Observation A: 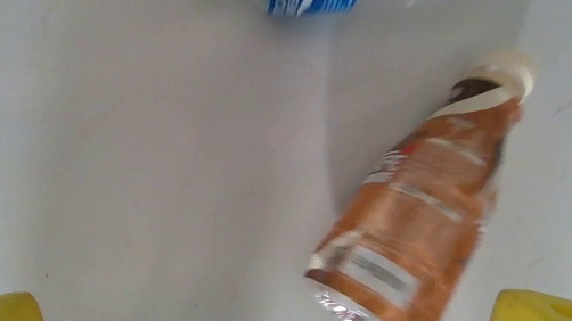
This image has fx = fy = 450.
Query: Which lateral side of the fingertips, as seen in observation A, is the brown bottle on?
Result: Right.
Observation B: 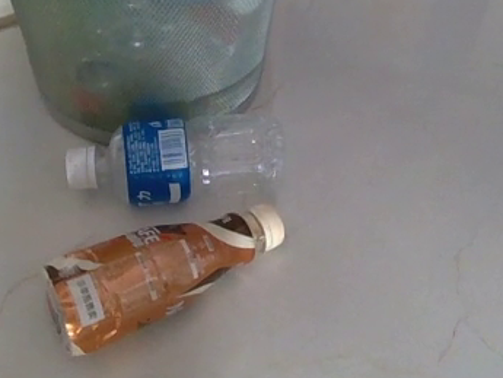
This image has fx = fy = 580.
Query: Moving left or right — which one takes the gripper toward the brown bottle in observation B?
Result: Left.
